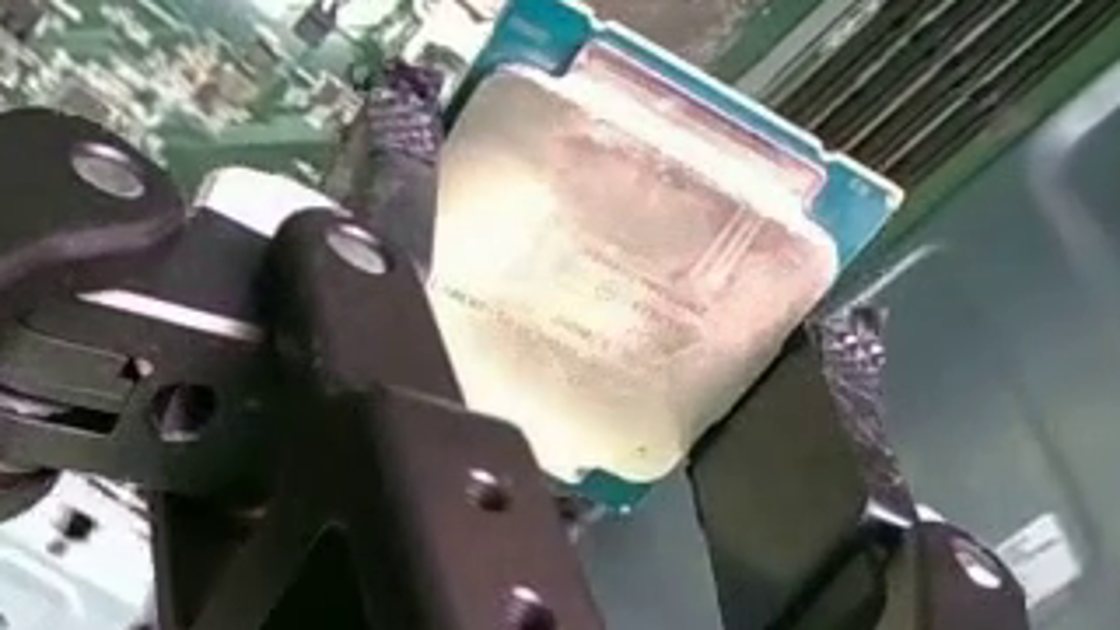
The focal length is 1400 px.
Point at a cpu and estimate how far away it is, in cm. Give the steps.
Location: (638, 250)
Opposite edges: (439, 160), (772, 360)
Span in the image = √((772 - 439)² + (360 - 160)²) = 388 px
Physical span ≈ 4.2 cm
Depth = focal length × physical span / span in the image = 1400 × 4.2 / 388 = 15.2 cm
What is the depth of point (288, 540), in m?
0.09
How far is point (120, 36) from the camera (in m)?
0.31
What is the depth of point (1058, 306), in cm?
27.5
